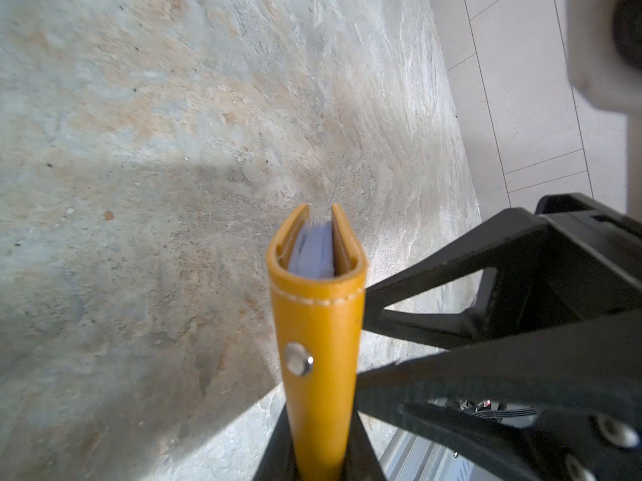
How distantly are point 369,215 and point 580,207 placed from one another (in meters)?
0.165

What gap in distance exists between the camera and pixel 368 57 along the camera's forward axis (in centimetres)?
31.9

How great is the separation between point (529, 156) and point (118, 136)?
2.218 ft

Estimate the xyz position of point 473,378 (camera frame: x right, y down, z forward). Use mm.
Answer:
(41, 35, 71)

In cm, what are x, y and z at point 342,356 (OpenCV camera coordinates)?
(0.4, 2.1, 5.2)

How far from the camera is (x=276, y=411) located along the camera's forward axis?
0.154m

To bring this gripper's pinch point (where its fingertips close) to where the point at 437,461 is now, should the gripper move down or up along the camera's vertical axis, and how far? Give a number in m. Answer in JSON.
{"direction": "down", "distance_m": 0.158}

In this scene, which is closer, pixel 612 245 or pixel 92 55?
pixel 612 245

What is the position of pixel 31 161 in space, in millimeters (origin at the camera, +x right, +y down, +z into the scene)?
(-110, -28, 102)

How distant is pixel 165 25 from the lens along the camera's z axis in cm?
15.1

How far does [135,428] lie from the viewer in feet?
0.351

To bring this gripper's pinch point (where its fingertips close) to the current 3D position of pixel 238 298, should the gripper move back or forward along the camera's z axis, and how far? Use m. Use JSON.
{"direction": "forward", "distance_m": 0.060}

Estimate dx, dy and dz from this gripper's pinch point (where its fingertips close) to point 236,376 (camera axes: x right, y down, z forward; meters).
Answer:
(-0.044, 0.013, 0.050)

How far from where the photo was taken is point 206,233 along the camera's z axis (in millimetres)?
145

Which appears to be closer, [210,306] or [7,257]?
[7,257]

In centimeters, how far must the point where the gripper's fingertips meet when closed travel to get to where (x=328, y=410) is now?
4.3

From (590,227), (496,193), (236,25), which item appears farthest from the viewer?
(496,193)

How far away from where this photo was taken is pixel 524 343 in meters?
0.070

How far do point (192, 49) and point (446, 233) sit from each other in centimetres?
37.7

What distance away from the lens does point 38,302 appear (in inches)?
3.75

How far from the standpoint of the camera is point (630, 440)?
6.7 centimetres

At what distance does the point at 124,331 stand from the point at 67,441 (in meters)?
0.038

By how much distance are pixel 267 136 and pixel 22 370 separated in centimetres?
16.1

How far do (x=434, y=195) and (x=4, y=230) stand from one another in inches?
16.36

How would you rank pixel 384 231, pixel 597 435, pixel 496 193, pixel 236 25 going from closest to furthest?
pixel 597 435
pixel 236 25
pixel 384 231
pixel 496 193

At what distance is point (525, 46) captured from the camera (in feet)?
1.721

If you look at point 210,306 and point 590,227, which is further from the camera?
point 210,306
